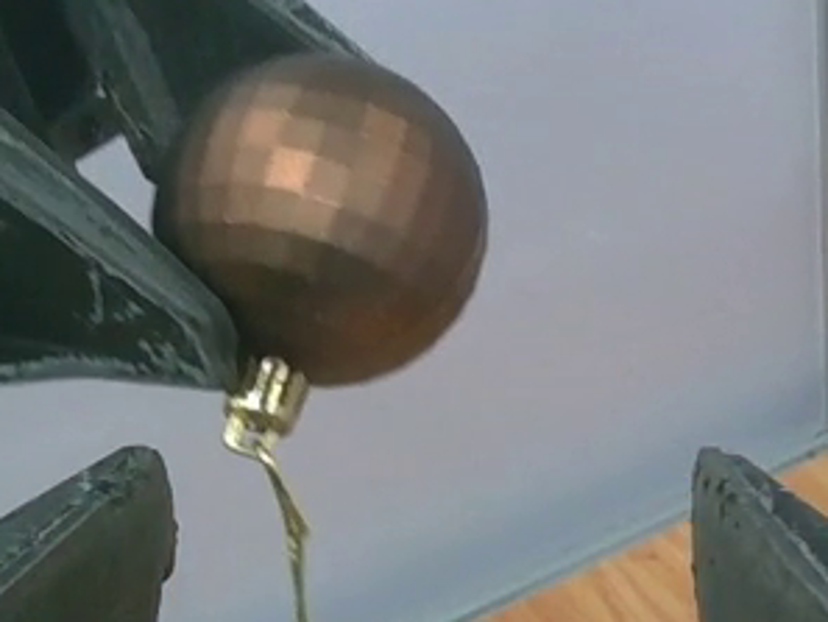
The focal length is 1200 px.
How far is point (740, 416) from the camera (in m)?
0.999
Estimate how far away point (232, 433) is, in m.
0.161
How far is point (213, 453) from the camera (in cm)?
80.2
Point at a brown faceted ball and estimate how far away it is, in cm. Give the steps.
Pixel: (322, 210)
Opposite edges: (227, 84), (436, 338)
Span in the image = √((436 − 227)² + (338 − 84)²) = 329 px
True span ≈ 4.4 cm
Depth = focal length × true span ÷ span in the image = 1200 × 4.4 ÷ 329 = 16.0 cm
